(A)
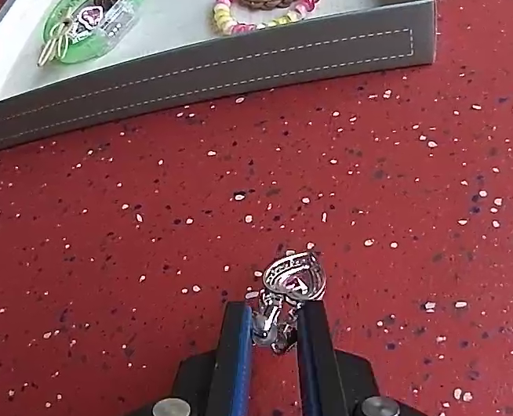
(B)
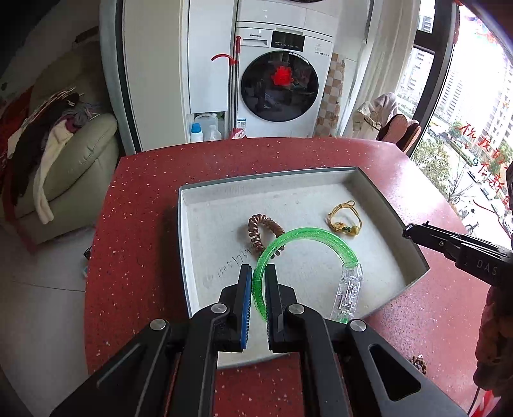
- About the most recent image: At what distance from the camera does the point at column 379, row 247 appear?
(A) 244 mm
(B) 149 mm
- A
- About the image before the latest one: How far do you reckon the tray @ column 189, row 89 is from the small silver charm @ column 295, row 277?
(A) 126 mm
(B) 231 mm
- A
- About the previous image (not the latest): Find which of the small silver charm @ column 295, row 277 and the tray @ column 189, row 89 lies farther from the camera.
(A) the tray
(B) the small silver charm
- A
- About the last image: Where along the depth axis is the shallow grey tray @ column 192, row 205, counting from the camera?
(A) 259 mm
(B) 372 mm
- A
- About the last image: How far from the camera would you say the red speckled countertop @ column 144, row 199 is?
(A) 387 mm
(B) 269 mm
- B
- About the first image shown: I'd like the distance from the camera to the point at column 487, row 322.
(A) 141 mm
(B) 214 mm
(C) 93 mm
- A
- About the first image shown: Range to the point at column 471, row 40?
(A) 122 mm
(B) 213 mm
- B
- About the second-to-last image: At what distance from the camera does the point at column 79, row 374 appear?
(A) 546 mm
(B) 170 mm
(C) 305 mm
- B
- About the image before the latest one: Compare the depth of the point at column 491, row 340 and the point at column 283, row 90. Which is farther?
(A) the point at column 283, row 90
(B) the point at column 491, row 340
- A
